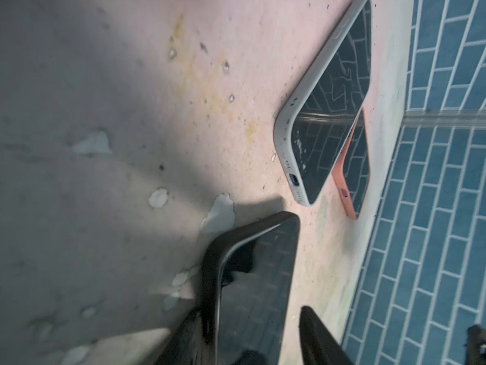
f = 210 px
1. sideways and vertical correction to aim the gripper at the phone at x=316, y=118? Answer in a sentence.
To face the phone at x=316, y=118 head-on, the hand should translate 1.7 in to the right and 2.7 in up.
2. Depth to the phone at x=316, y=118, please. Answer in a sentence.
From the viewpoint of this photo, the phone at x=316, y=118 is 5.0 in away.
